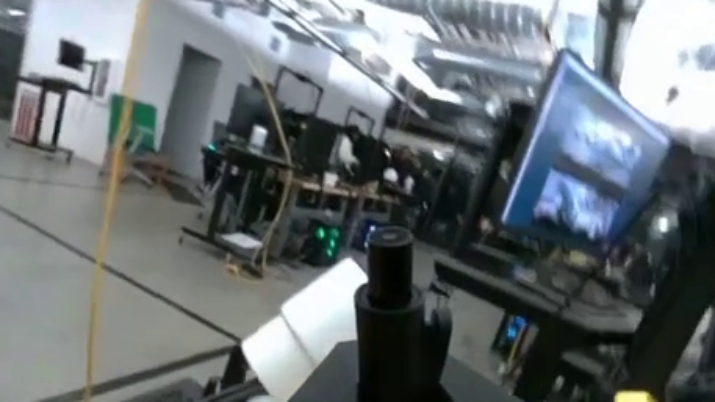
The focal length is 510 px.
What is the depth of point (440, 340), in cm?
8.6
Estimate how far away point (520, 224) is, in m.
1.211
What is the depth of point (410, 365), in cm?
8.3
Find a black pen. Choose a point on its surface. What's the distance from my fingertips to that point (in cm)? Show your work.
Where the fingertips would meet: pixel (384, 357), depth ≈ 11.0 cm
Black pen: pixel (388, 376), depth ≈ 8.3 cm
Forward = object depth - fingertip depth = 8.3 - 11.0 = -2.7 cm
Right of the fingertips ≈ -0.2 cm
Down from the fingertips ≈ -0.1 cm
Total distance = √(forward² + right² + down²) = √((-2.7)² + (-0.2)² + (-0.1)²) = 2.7 cm
